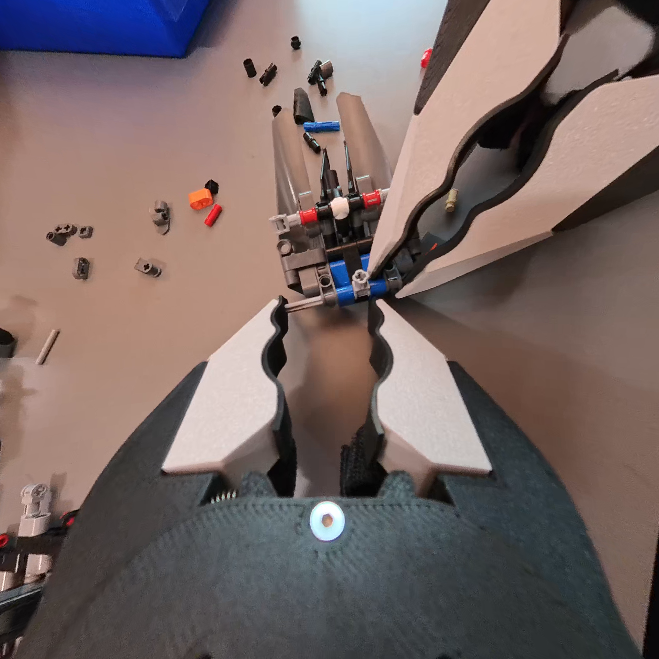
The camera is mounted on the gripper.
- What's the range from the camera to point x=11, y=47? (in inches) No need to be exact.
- 10 inches.
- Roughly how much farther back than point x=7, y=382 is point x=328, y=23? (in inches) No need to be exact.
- 1 inch.
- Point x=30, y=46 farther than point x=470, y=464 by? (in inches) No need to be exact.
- 8 inches.
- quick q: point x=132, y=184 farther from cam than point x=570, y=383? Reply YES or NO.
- YES.
